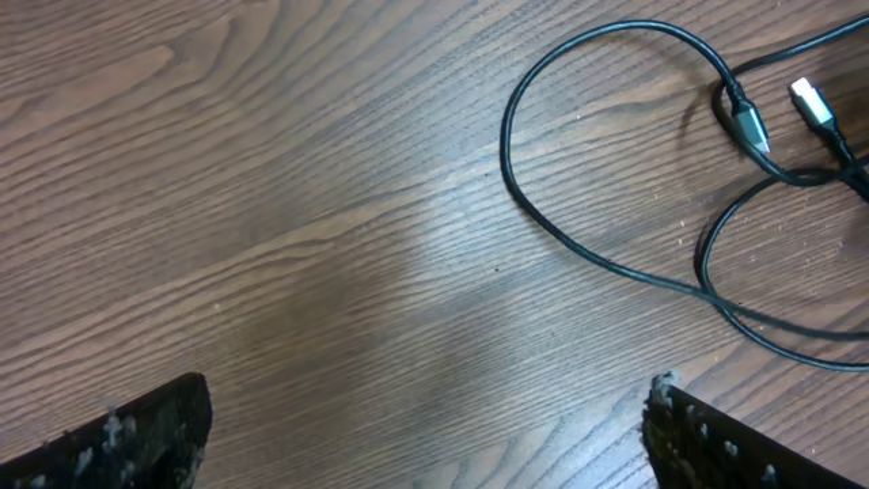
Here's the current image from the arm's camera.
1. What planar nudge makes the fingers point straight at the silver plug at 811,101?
The offset is 216mm to the right and 36mm up.
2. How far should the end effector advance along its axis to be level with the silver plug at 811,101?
I'd say 192mm.
